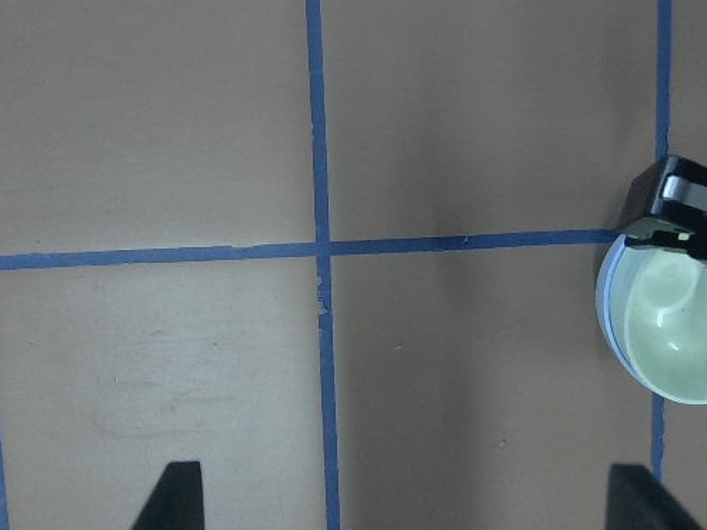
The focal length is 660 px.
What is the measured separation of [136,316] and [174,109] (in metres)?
0.147

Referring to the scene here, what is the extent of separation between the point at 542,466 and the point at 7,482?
0.392 meters

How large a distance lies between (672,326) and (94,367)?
0.410 m

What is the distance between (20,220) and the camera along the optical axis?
1.487 ft

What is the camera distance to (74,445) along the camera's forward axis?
1.554 feet

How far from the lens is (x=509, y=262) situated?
0.475 meters

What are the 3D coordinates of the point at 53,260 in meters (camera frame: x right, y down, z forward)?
(-0.210, -0.003, 0.457)

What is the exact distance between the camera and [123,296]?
0.462 meters

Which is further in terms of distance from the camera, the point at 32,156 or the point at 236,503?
the point at 236,503

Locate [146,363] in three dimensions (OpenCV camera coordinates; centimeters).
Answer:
(-14.8, 7.0, 46.9)

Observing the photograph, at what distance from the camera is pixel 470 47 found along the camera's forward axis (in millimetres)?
456

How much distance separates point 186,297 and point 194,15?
19.4 centimetres

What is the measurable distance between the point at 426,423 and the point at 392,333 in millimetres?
72

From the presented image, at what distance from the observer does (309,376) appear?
47.7cm

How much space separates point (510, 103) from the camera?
0.462 m

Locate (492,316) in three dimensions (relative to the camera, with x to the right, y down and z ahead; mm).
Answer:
(99, 37, 479)

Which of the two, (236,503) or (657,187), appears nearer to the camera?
(657,187)

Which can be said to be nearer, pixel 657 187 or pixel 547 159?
pixel 657 187

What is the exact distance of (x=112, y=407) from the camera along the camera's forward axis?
0.471 m

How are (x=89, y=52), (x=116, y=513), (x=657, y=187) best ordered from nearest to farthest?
(x=657, y=187) → (x=89, y=52) → (x=116, y=513)

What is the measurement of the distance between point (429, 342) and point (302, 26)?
0.237m

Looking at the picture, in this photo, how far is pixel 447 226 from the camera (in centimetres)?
47.0

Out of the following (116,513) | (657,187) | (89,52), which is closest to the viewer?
(657,187)
